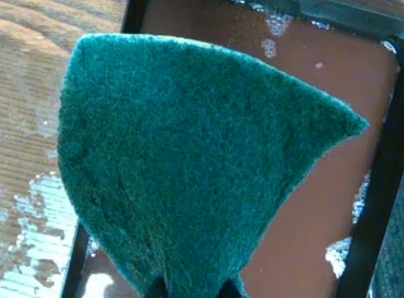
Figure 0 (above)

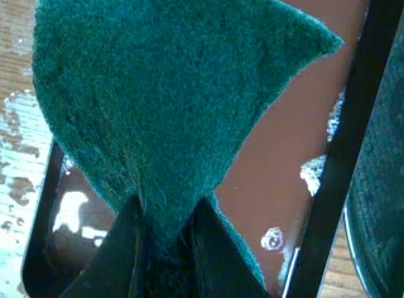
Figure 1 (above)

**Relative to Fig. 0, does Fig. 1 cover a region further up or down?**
Down

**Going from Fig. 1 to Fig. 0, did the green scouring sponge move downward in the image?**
Yes

